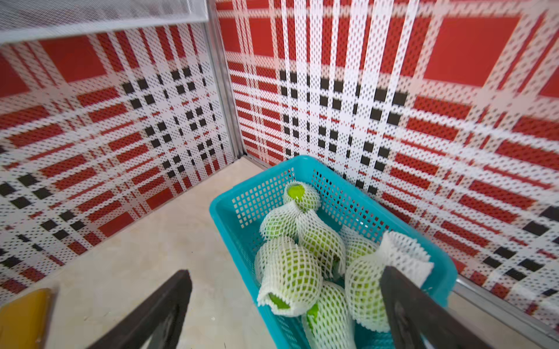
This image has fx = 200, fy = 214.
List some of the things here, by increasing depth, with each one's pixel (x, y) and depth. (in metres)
- green fruit in white net: [403, 252]; 0.229 m
- green fruit in white net: [292, 281]; 0.244 m
- green fruit in white net: [364, 298]; 0.249 m
- green fruit in white net: [328, 324]; 0.254 m
- green fruit in white net: [263, 255]; 0.334 m
- green fruit in white net: [357, 246]; 0.349 m
- green fruit in white net: [314, 234]; 0.353 m
- green fruit in white net: [280, 221]; 0.387 m
- green fruit in white net: [306, 197]; 0.425 m
- teal plastic basket: [238, 213]; 0.435 m

